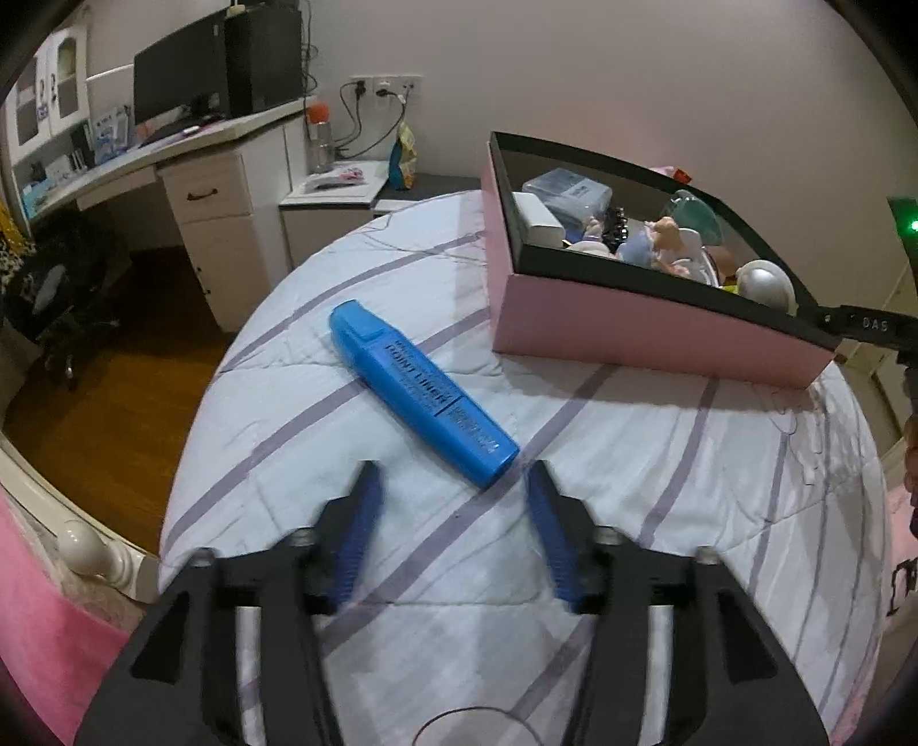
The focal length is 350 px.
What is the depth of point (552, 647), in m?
0.09
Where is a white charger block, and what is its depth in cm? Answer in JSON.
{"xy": [543, 229], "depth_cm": 17.6}
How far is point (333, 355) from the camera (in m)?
0.15
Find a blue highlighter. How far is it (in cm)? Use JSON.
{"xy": [403, 376], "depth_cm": 13.2}
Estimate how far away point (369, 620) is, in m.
0.09
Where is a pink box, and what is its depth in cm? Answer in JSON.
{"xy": [543, 317], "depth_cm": 15.2}
